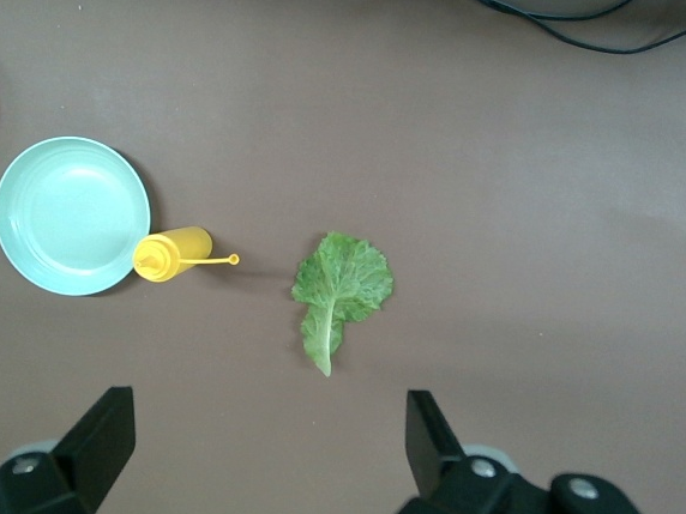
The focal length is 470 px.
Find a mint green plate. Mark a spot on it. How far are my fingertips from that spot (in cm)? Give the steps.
Where the fingertips would meet: pixel (274, 401), depth ≈ 16.4 cm
Mint green plate: pixel (71, 211), depth ≈ 59.1 cm
Ahead = object depth − fingertip depth = 59.1 − 16.4 = 42.7 cm
Right of the fingertips ≈ -28.9 cm
Down from the fingertips ≈ -8.6 cm
Distance = √(ahead² + right² + down²) = √(42.7² + (-28.9)² + (-8.6)²) = 52.3 cm
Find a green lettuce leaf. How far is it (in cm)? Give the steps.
Position in the image: (343, 283)
Edges: (302, 336), (370, 246)
Span in the image = √((370 − 302)² + (336 − 246)²) = 113 px
Real span ≈ 14.1 cm
Depth = focal length × real span ÷ span in the image = 470 × 14.1 ÷ 113 = 58.6 cm
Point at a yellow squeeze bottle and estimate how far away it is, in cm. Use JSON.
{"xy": [164, 254], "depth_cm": 44.7}
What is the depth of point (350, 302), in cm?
58.7
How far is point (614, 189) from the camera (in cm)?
57.7
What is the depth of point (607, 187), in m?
0.577
